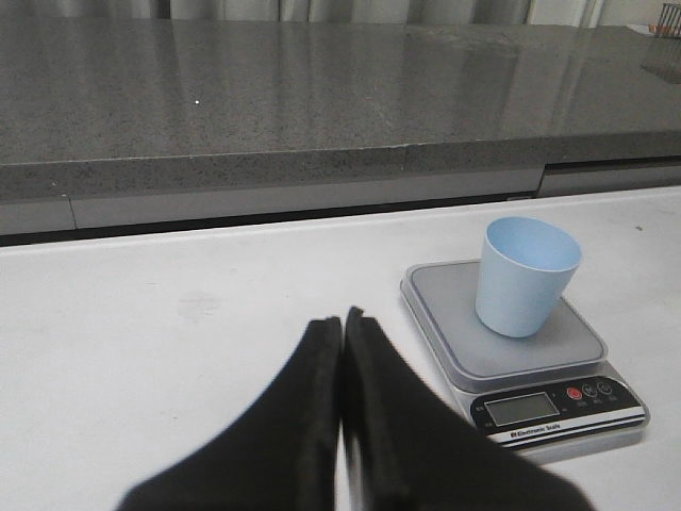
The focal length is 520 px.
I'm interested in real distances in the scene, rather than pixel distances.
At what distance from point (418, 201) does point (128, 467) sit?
1.488 ft

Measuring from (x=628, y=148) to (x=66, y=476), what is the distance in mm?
734

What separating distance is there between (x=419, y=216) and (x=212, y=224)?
10.17 inches

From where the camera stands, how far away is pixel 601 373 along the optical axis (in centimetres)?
44.3

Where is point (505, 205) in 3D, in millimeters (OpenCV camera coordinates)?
(223, -35, 709)

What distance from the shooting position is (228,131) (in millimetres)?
611

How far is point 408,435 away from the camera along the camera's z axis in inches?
2.76

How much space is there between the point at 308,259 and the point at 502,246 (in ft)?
0.710

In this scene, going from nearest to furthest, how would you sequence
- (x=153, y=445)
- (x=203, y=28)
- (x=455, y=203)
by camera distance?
(x=153, y=445)
(x=455, y=203)
(x=203, y=28)

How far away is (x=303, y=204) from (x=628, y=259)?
392mm

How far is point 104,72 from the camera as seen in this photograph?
2.445ft

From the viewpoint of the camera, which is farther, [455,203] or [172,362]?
[455,203]

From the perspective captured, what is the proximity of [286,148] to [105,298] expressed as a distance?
24.2cm

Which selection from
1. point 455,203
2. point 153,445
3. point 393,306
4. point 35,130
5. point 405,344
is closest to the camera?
point 153,445

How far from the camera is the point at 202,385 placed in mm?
425

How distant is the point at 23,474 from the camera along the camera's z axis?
0.353 metres

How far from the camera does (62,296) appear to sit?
49.8 cm

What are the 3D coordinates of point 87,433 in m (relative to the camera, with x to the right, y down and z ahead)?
(-0.184, 0.147, 0.382)

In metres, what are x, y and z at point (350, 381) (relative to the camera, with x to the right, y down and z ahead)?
(0.002, 0.029, 0.100)

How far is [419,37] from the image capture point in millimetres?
1075

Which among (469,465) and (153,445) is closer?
(469,465)

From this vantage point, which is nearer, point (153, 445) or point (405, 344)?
point (153, 445)

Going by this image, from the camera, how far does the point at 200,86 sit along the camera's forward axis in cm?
72.8
